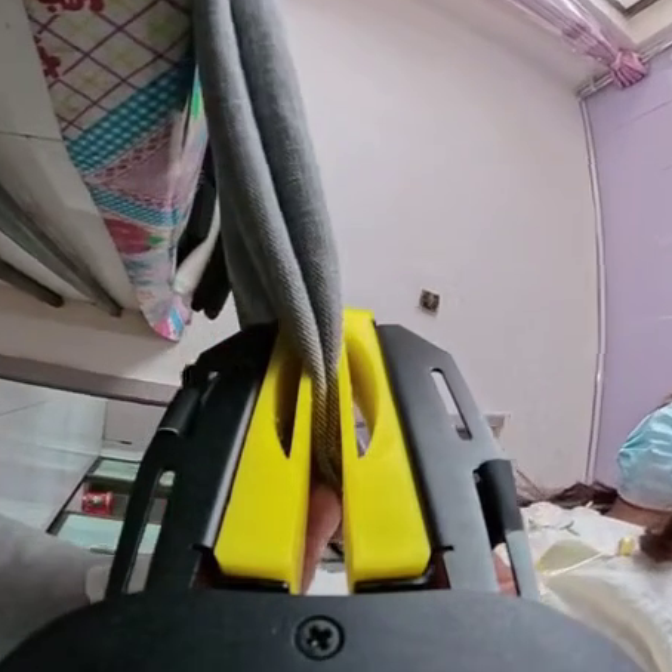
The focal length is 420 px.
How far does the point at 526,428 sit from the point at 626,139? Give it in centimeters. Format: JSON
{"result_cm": 173}
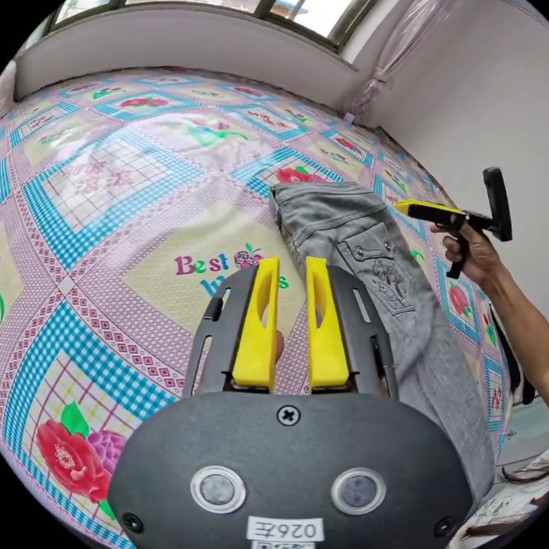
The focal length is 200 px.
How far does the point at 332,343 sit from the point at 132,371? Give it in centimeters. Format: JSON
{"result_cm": 16}
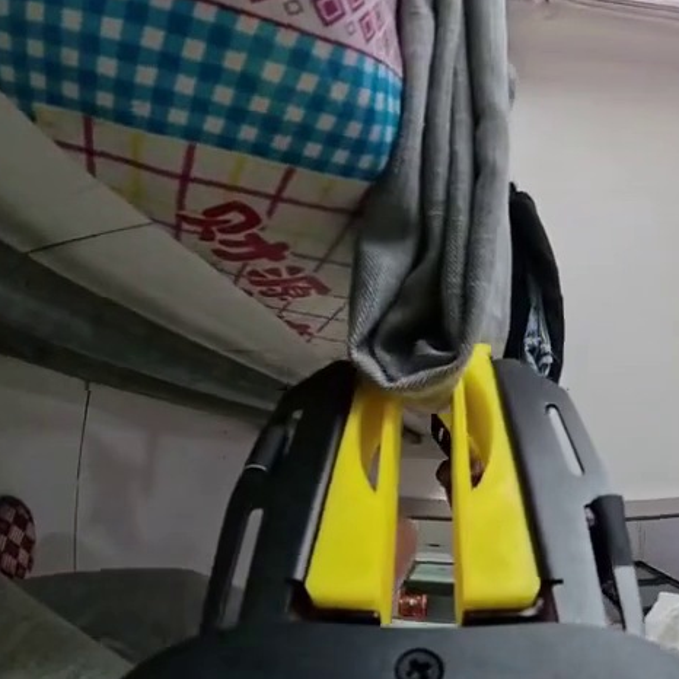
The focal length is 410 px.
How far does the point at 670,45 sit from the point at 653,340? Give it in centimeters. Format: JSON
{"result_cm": 150}
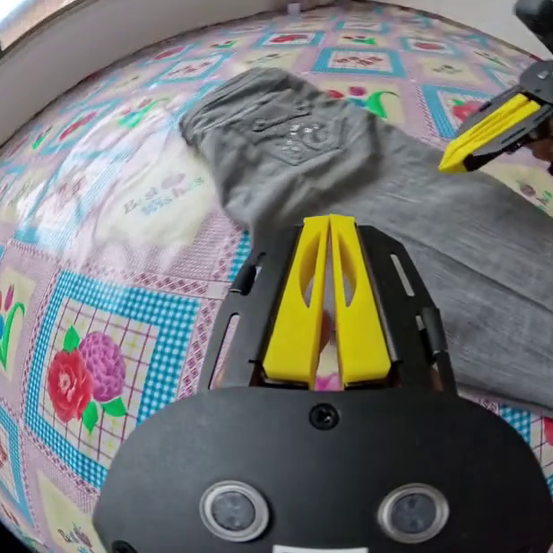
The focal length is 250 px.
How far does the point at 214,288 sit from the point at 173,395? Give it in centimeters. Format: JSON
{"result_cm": 10}
